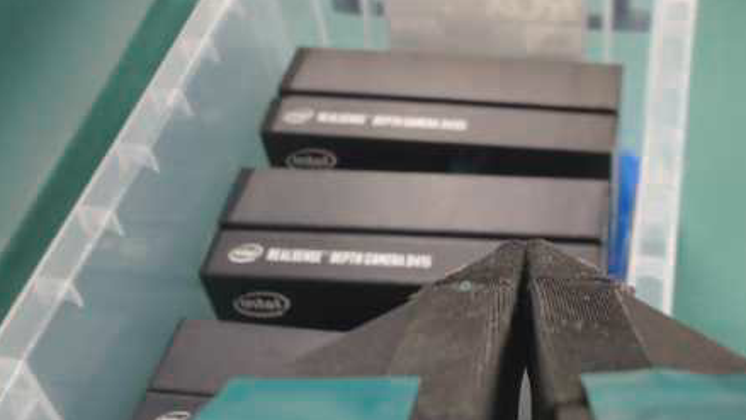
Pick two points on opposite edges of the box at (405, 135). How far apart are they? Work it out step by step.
Real size ≈ 13.5 cm
Edges: (262, 130), (614, 143)
Size in the image = sqrt((614 - 262)^2 + (143 - 130)^2) = 352 px
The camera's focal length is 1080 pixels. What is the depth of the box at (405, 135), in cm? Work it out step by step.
Distance from the camera = focal length * real size / size in the image = 1080 * 13.5 / 352 = 41.4 cm
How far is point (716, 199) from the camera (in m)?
0.544
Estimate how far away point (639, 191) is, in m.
0.332
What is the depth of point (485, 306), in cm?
11.9
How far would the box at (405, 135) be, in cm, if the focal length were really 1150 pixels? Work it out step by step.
Distance from the camera = focal length * real size / size in the image = 1150 * 13.5 / 352 = 44.1 cm
